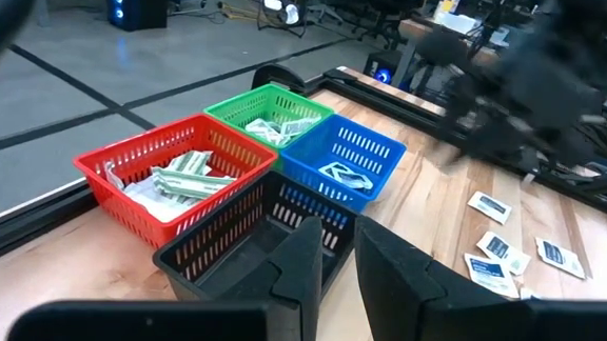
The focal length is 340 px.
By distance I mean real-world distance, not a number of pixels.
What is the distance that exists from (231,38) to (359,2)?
6.808 ft

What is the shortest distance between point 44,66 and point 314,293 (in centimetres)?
280.2

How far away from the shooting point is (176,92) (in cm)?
233.7

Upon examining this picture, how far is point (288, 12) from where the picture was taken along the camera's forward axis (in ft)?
12.742

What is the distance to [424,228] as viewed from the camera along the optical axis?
409 millimetres

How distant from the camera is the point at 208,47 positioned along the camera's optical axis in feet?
10.460

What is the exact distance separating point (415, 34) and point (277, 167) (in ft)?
5.248

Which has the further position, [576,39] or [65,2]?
[65,2]

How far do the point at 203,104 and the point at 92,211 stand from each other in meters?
2.093

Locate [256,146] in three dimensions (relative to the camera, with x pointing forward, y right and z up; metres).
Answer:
(0.367, -0.050, 0.025)

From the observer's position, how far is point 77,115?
1.868 metres

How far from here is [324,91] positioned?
695 millimetres

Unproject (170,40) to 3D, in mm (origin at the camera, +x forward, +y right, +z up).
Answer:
(3115, -1211, 1182)

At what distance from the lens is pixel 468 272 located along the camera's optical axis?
0.364 m

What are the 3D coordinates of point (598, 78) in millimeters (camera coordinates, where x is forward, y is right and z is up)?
(245, 216, 68)

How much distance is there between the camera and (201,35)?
3421 mm

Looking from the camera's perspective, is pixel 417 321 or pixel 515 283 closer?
pixel 417 321

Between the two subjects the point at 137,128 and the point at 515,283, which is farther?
the point at 137,128

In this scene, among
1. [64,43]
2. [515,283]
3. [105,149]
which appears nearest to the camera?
[105,149]

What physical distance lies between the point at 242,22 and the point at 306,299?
14.593 ft

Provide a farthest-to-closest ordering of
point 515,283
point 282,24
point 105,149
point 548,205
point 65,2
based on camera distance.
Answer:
point 282,24, point 65,2, point 548,205, point 515,283, point 105,149

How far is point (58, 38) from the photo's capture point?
2601 millimetres

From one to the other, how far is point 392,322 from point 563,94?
0.265 meters
